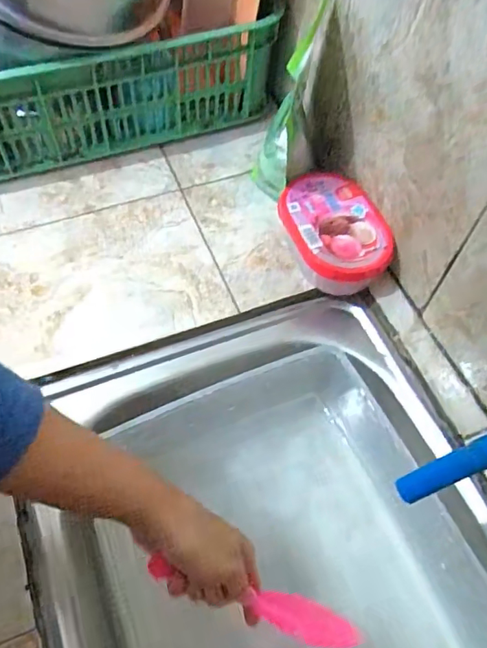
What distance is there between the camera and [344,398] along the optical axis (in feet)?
1.855

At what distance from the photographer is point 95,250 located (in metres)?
0.581

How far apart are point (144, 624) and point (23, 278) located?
1.213ft

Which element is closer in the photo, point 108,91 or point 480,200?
point 480,200

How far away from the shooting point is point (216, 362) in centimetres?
55.1

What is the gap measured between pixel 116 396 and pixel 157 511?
17.9 cm

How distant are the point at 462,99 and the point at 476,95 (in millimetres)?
14

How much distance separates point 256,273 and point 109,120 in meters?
0.257

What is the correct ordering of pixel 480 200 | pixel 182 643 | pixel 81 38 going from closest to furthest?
pixel 480 200 → pixel 182 643 → pixel 81 38

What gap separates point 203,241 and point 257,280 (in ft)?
0.258

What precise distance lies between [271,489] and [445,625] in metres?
0.213

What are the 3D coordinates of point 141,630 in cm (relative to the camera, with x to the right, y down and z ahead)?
(-9.6, 28.8, 48.6)

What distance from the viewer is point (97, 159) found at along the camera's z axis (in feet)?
2.133

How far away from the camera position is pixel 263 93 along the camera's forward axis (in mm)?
705

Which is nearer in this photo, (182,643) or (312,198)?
(182,643)

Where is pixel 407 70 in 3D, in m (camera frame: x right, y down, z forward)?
(0.146, -0.226, 0.462)

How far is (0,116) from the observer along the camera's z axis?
557mm

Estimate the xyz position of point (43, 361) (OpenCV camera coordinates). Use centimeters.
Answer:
(-19.7, 3.7, 51.1)

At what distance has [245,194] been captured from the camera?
63.8 centimetres

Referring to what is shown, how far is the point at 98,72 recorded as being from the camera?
0.548m

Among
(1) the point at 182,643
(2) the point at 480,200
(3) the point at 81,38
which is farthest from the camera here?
(3) the point at 81,38

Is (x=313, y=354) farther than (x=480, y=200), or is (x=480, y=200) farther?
(x=313, y=354)

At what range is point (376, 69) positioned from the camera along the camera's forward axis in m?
0.500
